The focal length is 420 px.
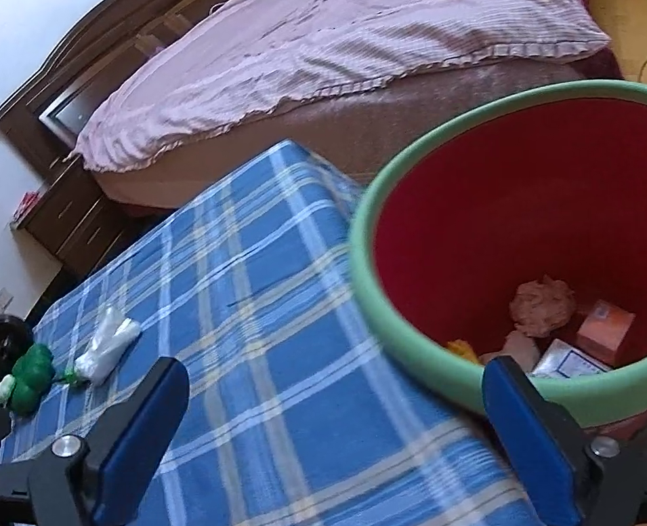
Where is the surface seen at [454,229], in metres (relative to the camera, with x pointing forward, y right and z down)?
(0.327, 0.106, -0.027)

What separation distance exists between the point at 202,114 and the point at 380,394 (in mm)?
1032

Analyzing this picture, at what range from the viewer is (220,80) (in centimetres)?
109.1

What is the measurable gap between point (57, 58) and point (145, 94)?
72.8cm

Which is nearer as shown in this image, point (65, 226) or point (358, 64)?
point (358, 64)

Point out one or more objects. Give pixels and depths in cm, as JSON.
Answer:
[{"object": "orange box", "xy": [607, 324], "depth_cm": 31.6}, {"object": "crumpled pink wad", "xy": [543, 307], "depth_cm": 37.6}, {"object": "red bin", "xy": [556, 212], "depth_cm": 32.6}]

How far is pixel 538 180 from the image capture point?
31.0 centimetres

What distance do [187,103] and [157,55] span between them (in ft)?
3.627

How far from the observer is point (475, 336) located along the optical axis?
0.387 m

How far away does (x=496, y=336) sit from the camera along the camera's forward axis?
0.394m

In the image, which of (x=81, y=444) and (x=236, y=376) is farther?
(x=236, y=376)

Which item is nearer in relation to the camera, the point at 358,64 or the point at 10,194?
the point at 358,64

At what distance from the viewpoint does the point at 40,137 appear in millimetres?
1732

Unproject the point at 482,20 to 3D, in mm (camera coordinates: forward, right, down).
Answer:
(539, 249, -379)

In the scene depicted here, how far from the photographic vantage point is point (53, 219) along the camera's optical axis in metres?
1.582

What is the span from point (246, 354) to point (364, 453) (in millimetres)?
113

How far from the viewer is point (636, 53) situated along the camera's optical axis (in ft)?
3.477

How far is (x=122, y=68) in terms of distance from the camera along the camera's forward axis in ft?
6.366
